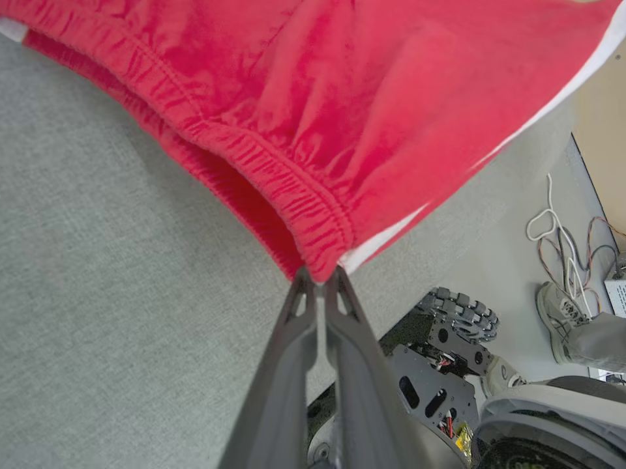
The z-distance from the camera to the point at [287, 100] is 6.6 inches.
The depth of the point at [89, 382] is 6.0 inches.
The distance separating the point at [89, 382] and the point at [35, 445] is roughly 1.3 inches.
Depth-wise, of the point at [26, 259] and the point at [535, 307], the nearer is the point at [26, 259].
